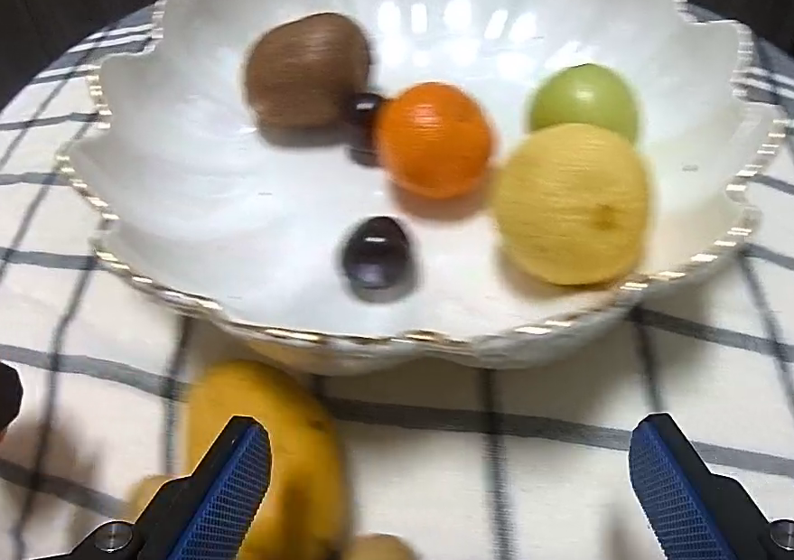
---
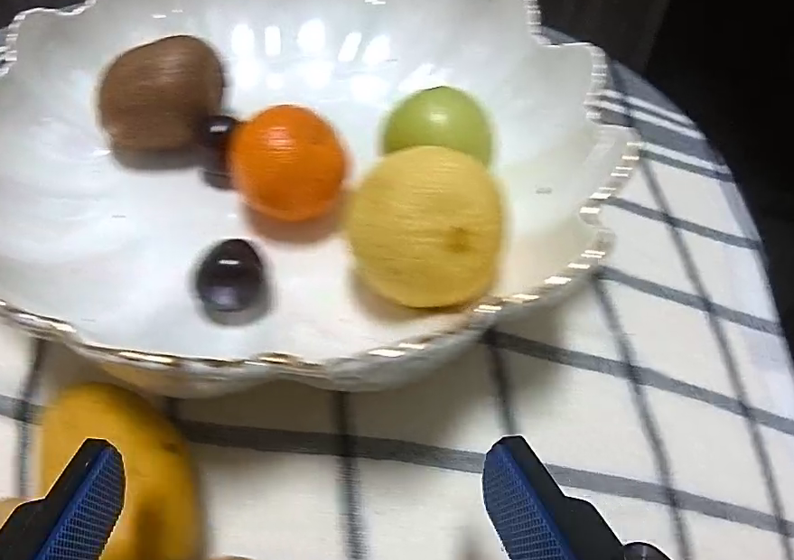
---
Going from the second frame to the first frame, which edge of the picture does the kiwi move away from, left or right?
left
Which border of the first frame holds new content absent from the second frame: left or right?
left
